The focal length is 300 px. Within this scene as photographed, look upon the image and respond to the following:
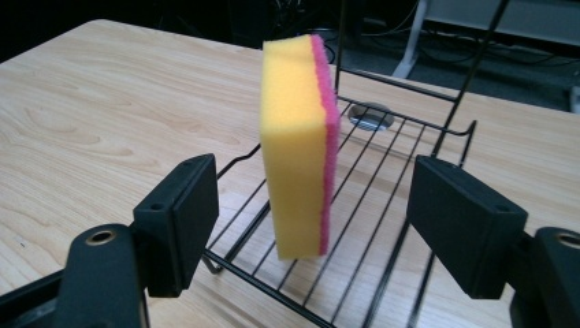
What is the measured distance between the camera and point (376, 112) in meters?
0.327

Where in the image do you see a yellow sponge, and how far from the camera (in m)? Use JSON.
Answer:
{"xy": [296, 144], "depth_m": 0.110}

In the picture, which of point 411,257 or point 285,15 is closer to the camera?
point 411,257

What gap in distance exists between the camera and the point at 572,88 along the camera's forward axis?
1312 mm

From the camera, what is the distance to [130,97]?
376mm

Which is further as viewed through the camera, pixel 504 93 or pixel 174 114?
pixel 504 93

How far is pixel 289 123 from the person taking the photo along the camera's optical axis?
0.350 ft

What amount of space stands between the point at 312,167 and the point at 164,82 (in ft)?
1.135

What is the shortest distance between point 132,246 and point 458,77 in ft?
5.457

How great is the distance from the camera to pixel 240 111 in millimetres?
345

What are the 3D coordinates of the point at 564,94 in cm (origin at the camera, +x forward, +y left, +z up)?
(130.2, -121.1, 30.3)

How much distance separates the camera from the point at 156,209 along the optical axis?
6.9 centimetres

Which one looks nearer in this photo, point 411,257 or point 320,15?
point 411,257

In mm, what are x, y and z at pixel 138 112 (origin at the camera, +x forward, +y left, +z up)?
(354, 180, 61)

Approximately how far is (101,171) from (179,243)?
0.902 ft

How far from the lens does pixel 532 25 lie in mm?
1167

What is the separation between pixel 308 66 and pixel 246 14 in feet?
4.712

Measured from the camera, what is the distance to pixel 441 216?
8.3 cm
